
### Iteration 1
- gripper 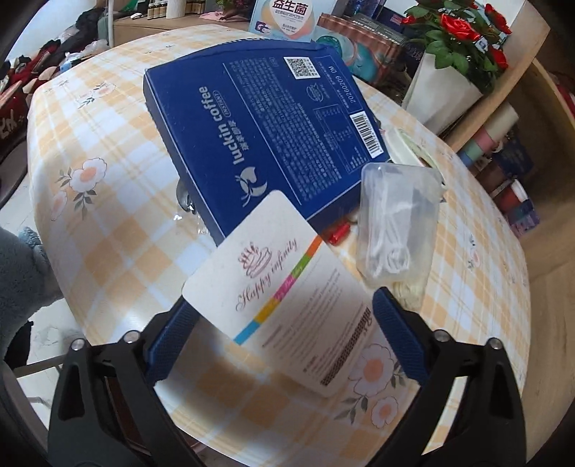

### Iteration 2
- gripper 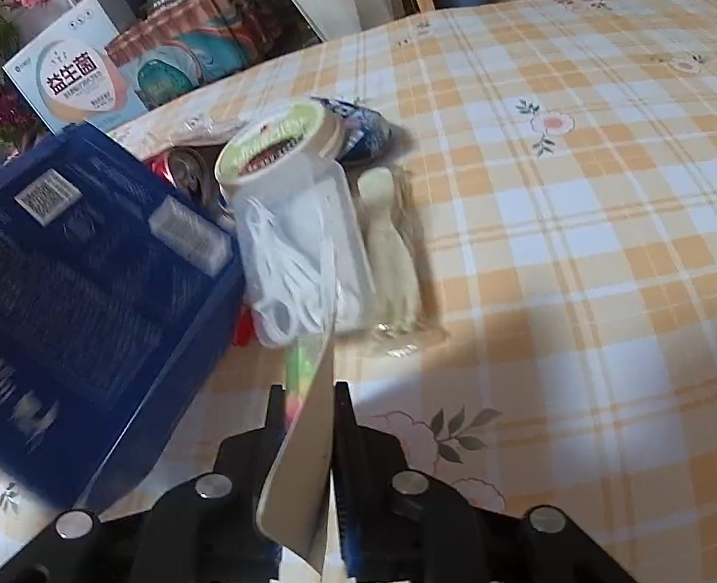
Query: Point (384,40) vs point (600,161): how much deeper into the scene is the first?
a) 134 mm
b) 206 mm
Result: b
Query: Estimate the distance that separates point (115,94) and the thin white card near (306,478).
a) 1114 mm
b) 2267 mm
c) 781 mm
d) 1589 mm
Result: c
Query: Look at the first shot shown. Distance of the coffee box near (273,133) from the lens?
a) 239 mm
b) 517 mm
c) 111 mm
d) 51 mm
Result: c
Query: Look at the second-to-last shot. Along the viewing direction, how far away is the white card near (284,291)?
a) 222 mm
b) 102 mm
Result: b
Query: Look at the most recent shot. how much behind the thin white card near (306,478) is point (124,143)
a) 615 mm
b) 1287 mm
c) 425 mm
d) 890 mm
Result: c
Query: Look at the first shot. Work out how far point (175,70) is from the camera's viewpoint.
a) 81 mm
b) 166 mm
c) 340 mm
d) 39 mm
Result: a
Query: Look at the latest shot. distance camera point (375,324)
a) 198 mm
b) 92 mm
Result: a
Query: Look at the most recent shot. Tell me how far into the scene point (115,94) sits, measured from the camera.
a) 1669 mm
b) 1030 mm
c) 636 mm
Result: c
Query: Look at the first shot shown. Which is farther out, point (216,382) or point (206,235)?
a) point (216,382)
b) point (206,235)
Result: b
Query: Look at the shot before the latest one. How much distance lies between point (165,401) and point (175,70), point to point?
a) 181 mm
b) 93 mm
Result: a
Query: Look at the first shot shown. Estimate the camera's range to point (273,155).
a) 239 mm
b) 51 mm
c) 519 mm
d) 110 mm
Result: d
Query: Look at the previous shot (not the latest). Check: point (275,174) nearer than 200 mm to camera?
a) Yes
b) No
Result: a
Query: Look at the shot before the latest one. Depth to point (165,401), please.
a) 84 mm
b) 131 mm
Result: a
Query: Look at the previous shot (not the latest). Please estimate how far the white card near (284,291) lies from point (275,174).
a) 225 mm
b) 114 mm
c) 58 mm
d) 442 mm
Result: c
